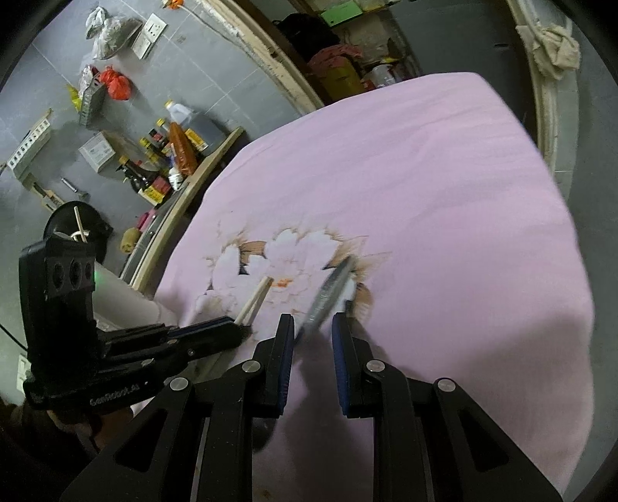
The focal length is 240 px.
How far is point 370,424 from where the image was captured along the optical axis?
0.084m

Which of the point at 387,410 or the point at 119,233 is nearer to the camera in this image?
the point at 387,410

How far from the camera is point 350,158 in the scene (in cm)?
19.7

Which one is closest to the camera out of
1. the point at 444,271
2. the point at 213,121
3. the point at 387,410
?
the point at 387,410

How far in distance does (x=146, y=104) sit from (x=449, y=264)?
40.45 inches

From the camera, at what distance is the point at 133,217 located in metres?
0.801

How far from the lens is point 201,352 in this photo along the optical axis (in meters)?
0.130

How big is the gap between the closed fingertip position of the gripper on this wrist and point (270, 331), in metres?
0.032

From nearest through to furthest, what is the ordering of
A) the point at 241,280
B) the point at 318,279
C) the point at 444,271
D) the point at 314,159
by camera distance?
1. the point at 444,271
2. the point at 318,279
3. the point at 241,280
4. the point at 314,159

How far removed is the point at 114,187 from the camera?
2.356 ft

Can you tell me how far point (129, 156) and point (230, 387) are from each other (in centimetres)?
115.6

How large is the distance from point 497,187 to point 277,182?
210 millimetres

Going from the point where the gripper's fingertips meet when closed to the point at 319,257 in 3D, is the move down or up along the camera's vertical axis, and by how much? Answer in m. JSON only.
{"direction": "up", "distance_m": 0.038}

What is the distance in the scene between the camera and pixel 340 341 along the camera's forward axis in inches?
3.65

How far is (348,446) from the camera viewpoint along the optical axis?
0.081m

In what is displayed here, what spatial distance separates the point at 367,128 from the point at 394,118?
0.030 meters

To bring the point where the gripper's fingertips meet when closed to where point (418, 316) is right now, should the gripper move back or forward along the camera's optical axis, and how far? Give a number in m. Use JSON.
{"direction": "back", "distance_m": 0.028}

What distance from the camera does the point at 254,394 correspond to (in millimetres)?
67

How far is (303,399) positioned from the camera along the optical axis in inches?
4.21

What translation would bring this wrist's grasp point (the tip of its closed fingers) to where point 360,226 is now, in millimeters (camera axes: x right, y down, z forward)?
(31, -59, 22)

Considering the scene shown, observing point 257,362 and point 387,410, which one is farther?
point 257,362

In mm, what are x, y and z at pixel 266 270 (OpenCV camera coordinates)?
(-34, 8, 178)

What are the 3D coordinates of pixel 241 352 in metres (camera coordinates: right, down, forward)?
(-0.046, 0.062, 0.146)

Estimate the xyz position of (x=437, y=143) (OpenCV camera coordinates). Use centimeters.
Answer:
(9.8, -9.0, 14.8)

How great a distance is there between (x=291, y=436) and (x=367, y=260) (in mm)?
107

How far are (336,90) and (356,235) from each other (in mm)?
1454

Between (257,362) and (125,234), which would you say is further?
(125,234)
